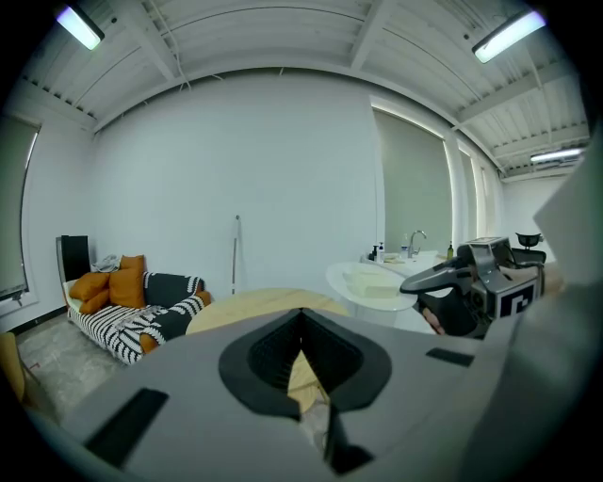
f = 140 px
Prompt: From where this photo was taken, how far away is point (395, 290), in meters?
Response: approx. 0.186m

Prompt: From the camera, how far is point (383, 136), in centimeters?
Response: approx. 114.9cm

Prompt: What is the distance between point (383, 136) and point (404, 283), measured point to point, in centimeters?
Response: approx. 163.9cm

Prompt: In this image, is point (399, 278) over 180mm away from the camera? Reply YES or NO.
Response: YES

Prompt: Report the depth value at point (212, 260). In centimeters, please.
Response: approx. 102.6cm

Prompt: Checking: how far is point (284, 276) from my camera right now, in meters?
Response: approx. 1.094m

